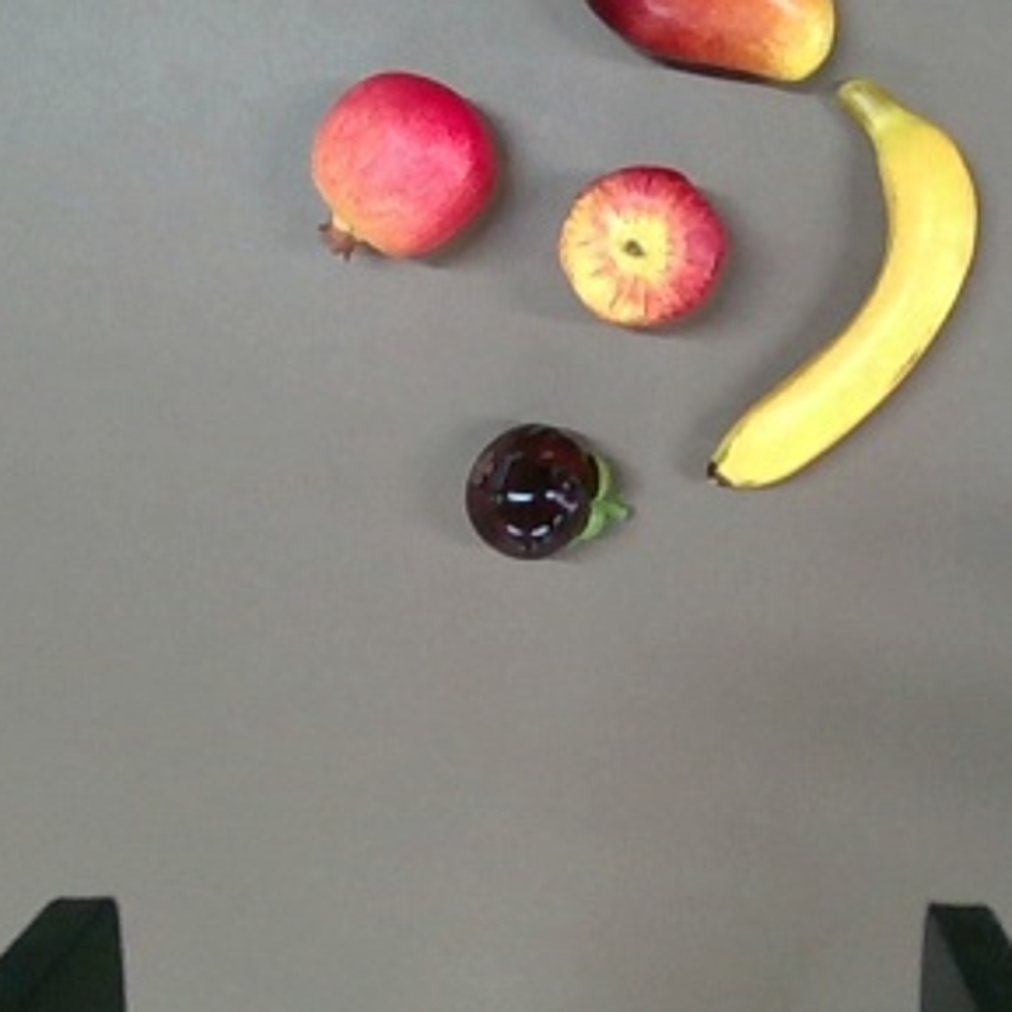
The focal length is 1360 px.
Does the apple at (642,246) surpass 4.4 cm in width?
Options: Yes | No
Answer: Yes
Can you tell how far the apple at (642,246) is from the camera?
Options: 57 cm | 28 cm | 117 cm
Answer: 57 cm
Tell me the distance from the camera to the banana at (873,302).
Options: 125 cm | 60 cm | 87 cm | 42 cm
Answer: 60 cm
